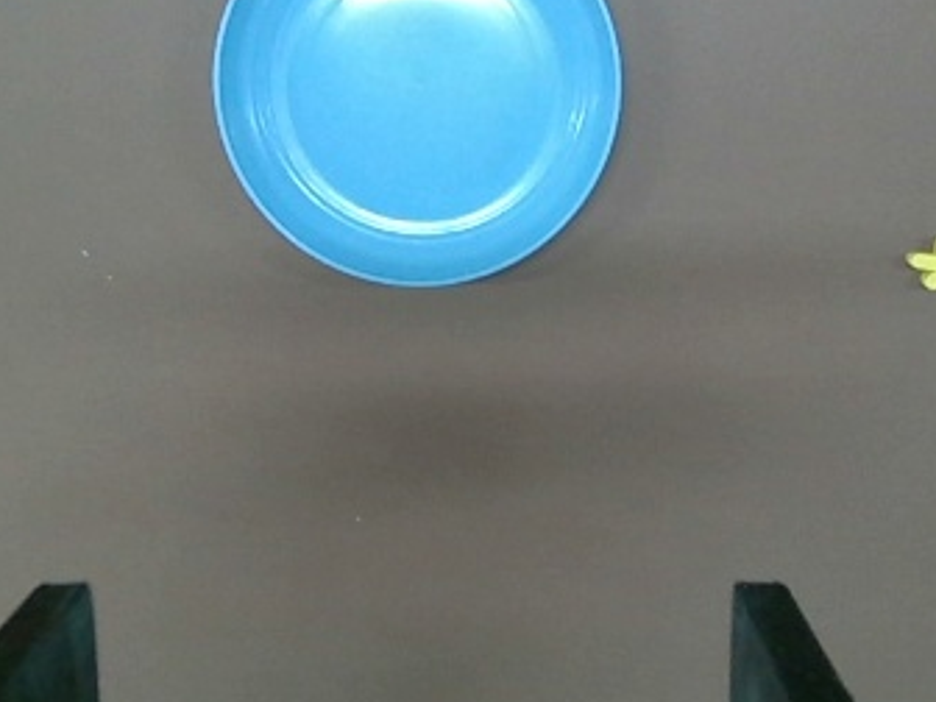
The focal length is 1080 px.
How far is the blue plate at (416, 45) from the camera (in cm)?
52.4
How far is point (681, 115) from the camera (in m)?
0.544
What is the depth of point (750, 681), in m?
0.142
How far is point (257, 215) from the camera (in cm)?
55.7
